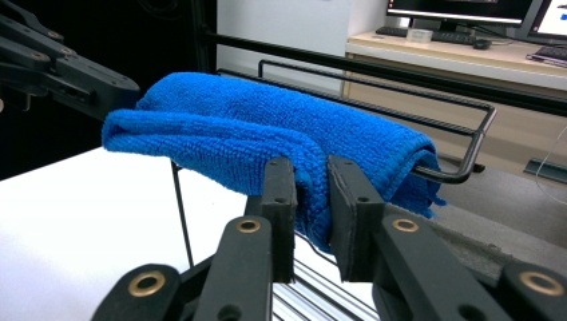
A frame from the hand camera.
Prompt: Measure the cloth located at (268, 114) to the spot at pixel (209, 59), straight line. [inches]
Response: 61.5

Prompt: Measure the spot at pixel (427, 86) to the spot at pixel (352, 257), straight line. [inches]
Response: 38.3

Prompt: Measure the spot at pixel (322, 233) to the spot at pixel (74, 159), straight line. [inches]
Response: 26.1

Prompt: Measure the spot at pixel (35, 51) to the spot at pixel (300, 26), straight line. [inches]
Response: 56.0

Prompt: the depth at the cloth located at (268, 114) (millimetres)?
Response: 144

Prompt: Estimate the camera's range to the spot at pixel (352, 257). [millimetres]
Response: 77

